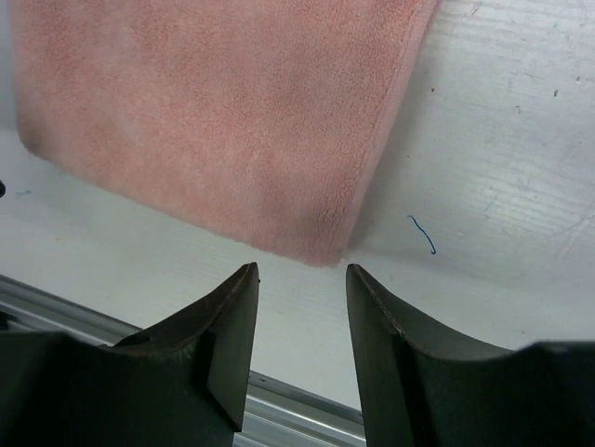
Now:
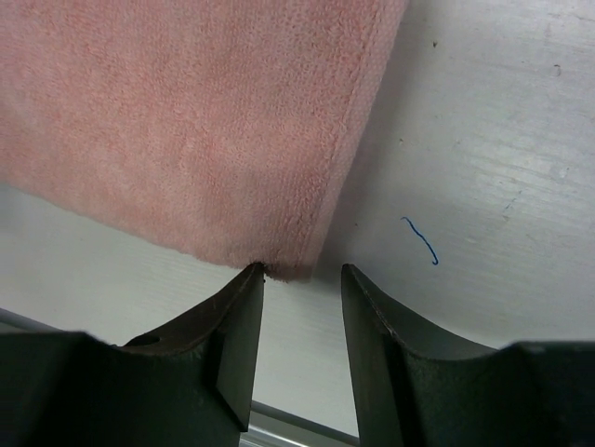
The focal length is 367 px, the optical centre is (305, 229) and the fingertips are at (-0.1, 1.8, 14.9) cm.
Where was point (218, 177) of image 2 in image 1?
[275, 179]
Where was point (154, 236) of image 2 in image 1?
[218, 226]
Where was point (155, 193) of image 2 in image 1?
[225, 191]
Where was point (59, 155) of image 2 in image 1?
[151, 162]
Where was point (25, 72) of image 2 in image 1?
[138, 101]
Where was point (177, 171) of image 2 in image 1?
[244, 175]
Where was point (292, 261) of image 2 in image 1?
[326, 247]
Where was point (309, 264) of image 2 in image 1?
[339, 250]
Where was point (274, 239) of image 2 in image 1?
[314, 228]
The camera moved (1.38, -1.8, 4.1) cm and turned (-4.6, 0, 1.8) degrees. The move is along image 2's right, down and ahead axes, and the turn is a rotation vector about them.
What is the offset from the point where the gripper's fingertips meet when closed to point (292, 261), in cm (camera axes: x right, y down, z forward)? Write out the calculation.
Match in image 1: (326, 247)
Lens distortion: small
With the camera's turn undone = (326, 247) rotated by (4.6, 0, -1.8) degrees = (326, 217)
Parallax in y = 217 - 261 = -44 px
Pixels from centre = 217 - 229 = -12 px
Depth = (focal length * move down - pixels from centre * move ahead) / parallax = (367 * (-1.8) - (-12) * 4.1) / (-44) = (-660.6 - (-49.2)) / (-44) = -611.4 / (-44) = 13.9 cm
Right of the camera = (x - centre x) * depth / focal length = (292 - 305) * 13.9 / 367 = -0.5 cm
Down from the camera = (y - centre y) * depth / focal length = (261 - 229) * 13.9 / 367 = 1.2 cm
From the fingertips = (right, down, depth) - fingertips = (-0.5, 1.2, 13.9) - (-0.1, 1.8, 14.9) = (-0.4, -0.6, -1.0) cm
Would the fingertips close on that exact spot? maybe
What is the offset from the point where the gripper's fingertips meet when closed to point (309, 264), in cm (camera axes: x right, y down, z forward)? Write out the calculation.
Match in image 1: (339, 250)
Lens distortion: small
With the camera's turn undone = (339, 250) rotated by (4.6, 0, -1.8) degrees = (339, 219)
Parallax in y = 219 - 264 = -45 px
Pixels from centre = 219 - 229 = -10 px
Depth = (focal length * move down - pixels from centre * move ahead) / parallax = (367 * (-1.8) - (-10) * 4.1) / (-45) = (-660.6 - (-41)) / (-45) = -619.6 / (-45) = 13.8 cm
Right of the camera = (x - centre x) * depth / focal length = (309 - 305) * 13.8 / 367 = 0.2 cm
Down from the camera = (y - centre y) * depth / focal length = (264 - 229) * 13.8 / 367 = 1.3 cm
From the fingertips = (right, down, depth) - fingertips = (0.2, 1.3, 13.8) - (-0.1, 1.8, 14.9) = (0.3, -0.5, -1.1) cm
Would the fingertips close on that exact spot? maybe
